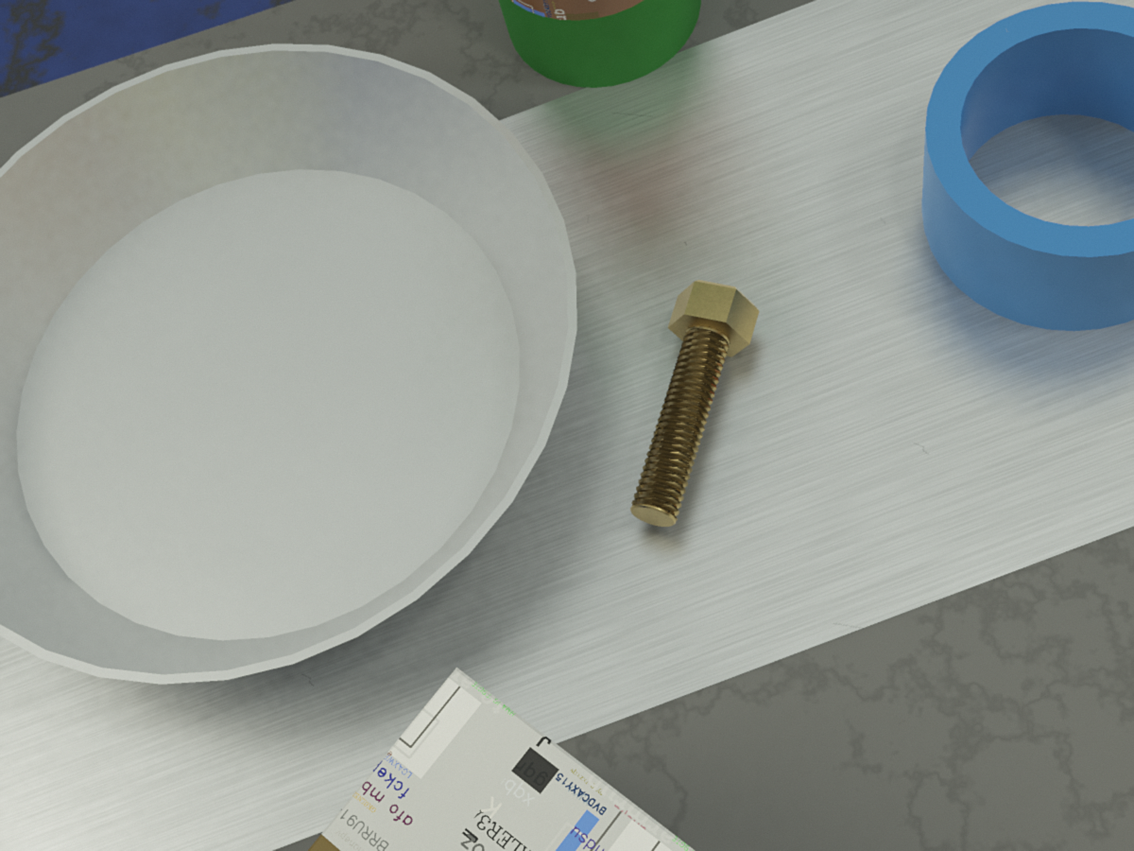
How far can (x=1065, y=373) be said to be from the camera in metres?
0.547

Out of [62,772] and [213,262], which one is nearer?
[62,772]

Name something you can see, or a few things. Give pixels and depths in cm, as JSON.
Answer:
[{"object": "pan", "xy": [265, 357], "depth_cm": 59.7}]

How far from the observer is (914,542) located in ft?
1.743

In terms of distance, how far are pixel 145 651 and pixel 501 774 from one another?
165 mm

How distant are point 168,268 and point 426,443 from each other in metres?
0.130

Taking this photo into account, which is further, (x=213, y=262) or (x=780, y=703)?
(x=213, y=262)

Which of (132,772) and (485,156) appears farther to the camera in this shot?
(485,156)

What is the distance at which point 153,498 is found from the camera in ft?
1.903

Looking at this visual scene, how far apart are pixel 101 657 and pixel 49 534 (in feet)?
0.258

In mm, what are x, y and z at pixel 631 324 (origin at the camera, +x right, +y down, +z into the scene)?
(23, -35, 582)

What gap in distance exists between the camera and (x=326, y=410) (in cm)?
58.3

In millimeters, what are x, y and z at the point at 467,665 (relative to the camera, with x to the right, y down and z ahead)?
(-32, 78, 539)

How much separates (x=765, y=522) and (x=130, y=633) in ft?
0.697

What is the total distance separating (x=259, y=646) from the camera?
536mm

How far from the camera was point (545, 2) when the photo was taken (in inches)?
23.14

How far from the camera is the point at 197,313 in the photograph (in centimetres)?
61.0

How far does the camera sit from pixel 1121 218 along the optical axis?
0.568m
